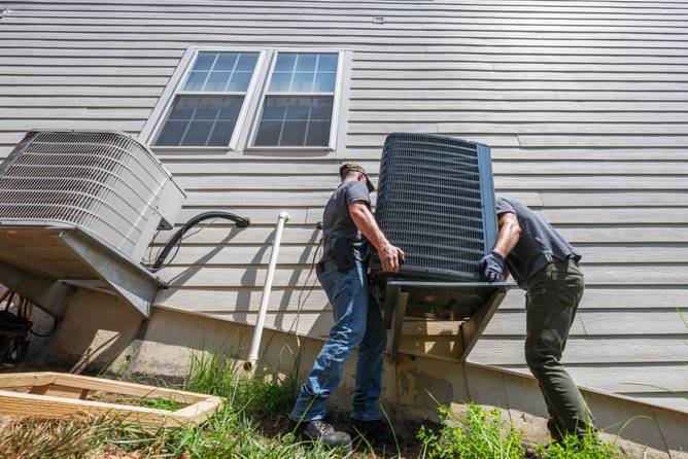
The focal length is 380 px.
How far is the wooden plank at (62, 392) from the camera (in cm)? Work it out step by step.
Edge pixels: (31, 387), (87, 394)
Real span ≈ 30.4 cm
Span in pixels = √((87 - 31)² + (394 - 387)²) = 56 px
Distance from the camera = focal length × real span / span in pixels = 380 × 30.4 / 56 = 206.3 cm
